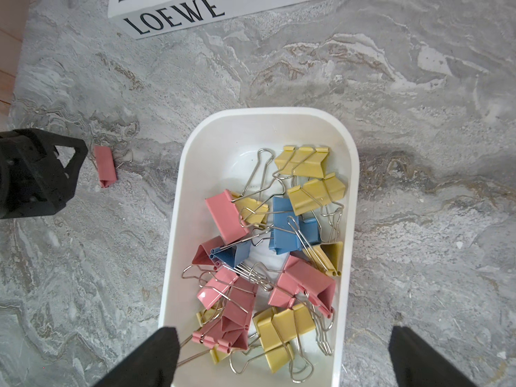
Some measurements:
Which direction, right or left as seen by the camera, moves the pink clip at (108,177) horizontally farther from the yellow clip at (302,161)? left
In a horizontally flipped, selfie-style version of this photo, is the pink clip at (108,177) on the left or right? right
